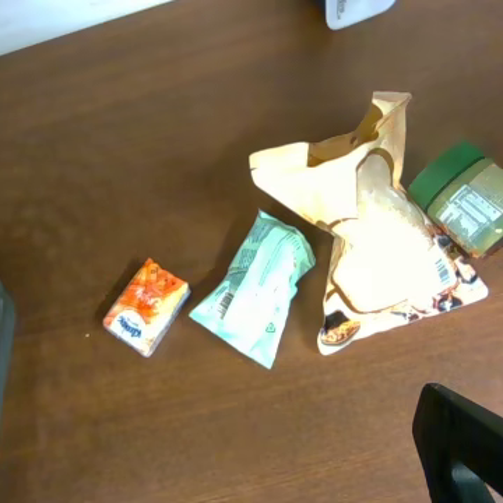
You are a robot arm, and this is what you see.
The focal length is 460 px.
How much further along its pointing direction must the tool tip go to reach the level of the jar seen at <470, 196>?
=> 27.3 centimeters
Moving forward 14 centimeters along where it's aimed, does the hand stay short of the green lid?
=> yep
Am I to the right of the green lid, meaning I should slide left?
=> nope
Which direction, left or right, aligns the end effector with the jar seen at <470, 196>?
=> right
